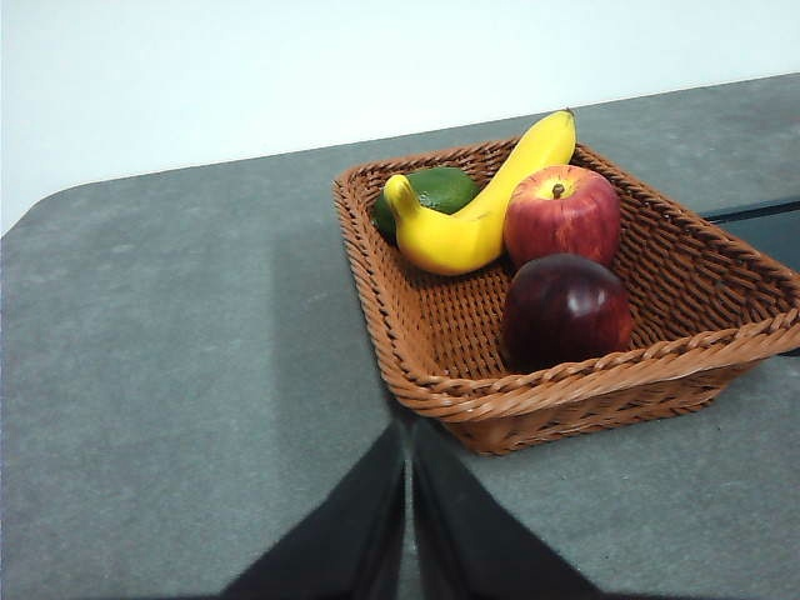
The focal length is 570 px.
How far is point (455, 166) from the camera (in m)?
0.451
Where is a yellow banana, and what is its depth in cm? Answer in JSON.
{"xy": [481, 205], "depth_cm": 38.6}
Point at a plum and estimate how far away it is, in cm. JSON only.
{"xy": [566, 311], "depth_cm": 26.1}
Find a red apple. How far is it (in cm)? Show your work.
Pixel: (561, 213)
Edges: (506, 216), (620, 216)
Size in the image = 620 - 506 = 114 px
Real size: about 6.6 cm
Distance from the camera = focal length * real size / size in the image = 570 * 6.6 / 114 = 33.0 cm
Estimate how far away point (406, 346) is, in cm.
24.5
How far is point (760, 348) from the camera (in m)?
0.225
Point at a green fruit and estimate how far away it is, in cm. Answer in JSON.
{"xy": [433, 189], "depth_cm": 40.8}
